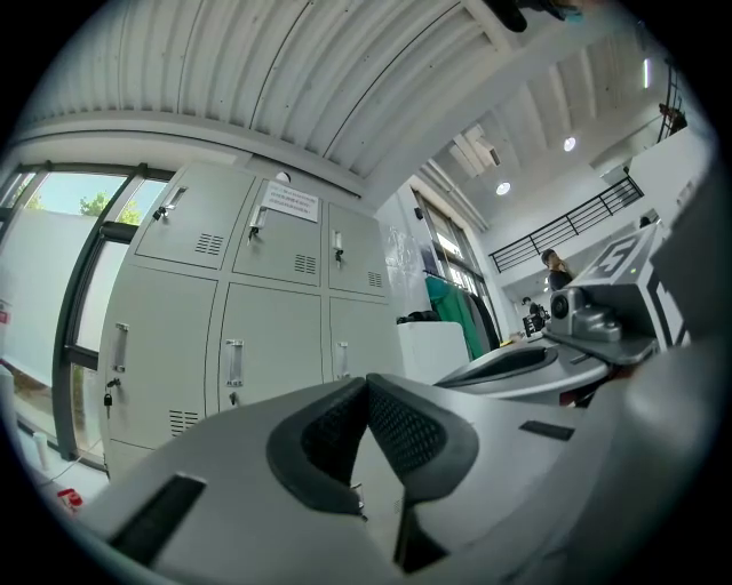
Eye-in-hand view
Prompt: So which is further, the surface at column 281, row 366 or the surface at column 421, row 229?
Response: The surface at column 421, row 229.

Prompt: How long would a straight line from the surface at column 421, row 229 to the surface at column 515, row 199 be? Roughly is fine.
Response: ~17 ft.

Prompt: Compare the depth of the surface at column 515, row 199 and the surface at column 476, row 366. Which is farther?
Response: The surface at column 515, row 199.

Prompt: Does the surface at column 509, row 262 lie beyond 8 ft of the camera?
Response: Yes.

Prompt: Give the 3D distance separating the surface at column 476, row 366 and the surface at column 455, row 160. Roughly is fine.
Response: ~17 ft.

Prompt: Which is the more faraway one, the surface at column 455, row 160 or the surface at column 410, row 275?
Response: The surface at column 455, row 160.

